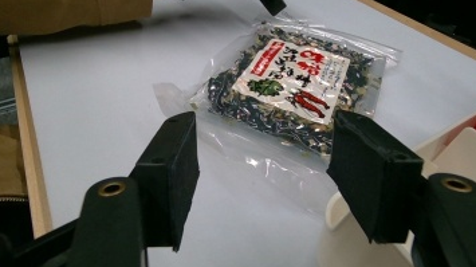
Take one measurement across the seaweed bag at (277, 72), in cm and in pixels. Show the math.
Physical span ≈ 18.7 cm
Edges: (223, 51), (374, 110)
Span in the image = sqrt((374 - 223)^2 + (110 - 51)^2) = 162 px
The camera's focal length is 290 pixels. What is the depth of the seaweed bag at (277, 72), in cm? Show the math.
Depth = focal length * physical span / span in the image = 290 * 18.7 / 162 = 33.5 cm
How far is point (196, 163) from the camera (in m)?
0.096
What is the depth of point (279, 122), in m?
0.266
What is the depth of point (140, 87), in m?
0.312
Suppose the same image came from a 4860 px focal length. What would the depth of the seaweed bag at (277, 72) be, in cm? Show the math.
Depth = focal length * physical span / span in the image = 4860 * 18.7 / 162 = 561.0 cm
